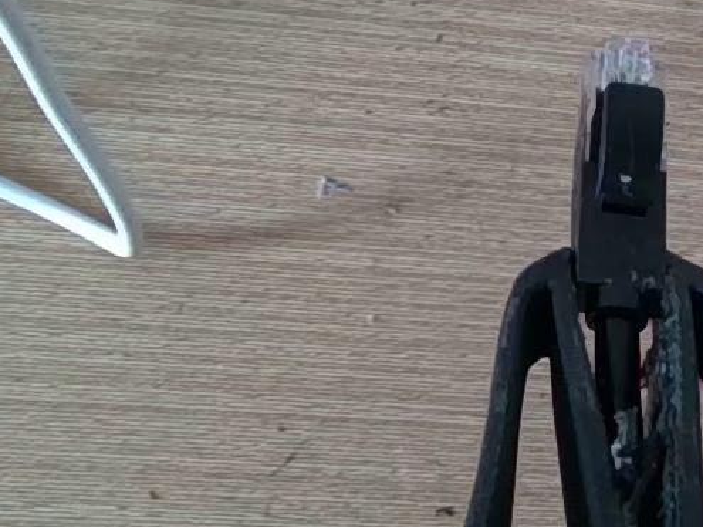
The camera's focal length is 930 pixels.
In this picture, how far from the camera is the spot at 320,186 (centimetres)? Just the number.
15.6
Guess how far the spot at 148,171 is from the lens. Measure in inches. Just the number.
6.2
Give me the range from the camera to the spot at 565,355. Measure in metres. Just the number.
0.100
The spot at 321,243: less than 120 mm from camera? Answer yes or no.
no
